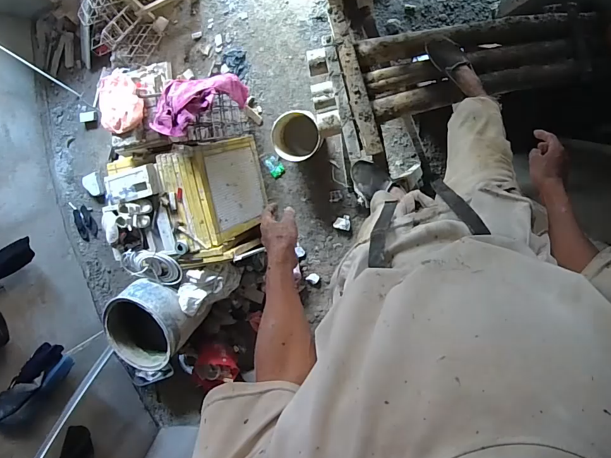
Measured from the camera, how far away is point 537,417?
0.17 meters

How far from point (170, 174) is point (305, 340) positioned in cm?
211.4

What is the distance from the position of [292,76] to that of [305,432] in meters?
2.77

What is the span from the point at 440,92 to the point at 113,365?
139.54 inches

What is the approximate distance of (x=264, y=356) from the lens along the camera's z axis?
0.45 metres

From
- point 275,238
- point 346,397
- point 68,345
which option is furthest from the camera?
point 68,345

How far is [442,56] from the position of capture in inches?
42.47

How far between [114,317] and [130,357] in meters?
0.32

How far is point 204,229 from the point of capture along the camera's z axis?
2.46 meters

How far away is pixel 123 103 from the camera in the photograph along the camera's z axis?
217.0 cm

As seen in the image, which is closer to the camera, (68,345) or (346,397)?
(346,397)

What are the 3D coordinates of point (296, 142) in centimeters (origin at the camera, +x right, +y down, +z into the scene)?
(-6.9, -58.1, 260.4)

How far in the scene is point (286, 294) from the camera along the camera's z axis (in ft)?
1.78

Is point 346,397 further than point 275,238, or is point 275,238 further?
point 275,238

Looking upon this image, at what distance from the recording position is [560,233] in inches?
16.89

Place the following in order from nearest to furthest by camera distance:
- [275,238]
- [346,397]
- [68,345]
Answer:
[346,397] < [275,238] < [68,345]

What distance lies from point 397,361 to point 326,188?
8.247 feet

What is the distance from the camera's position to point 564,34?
1.06 metres

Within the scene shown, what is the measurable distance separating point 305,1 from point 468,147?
240.4cm

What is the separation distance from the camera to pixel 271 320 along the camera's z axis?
494mm

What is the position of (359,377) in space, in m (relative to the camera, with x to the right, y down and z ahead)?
(0.035, 0.110, 0.271)

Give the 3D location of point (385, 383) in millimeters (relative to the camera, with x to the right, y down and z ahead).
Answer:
(51, 109, 252)
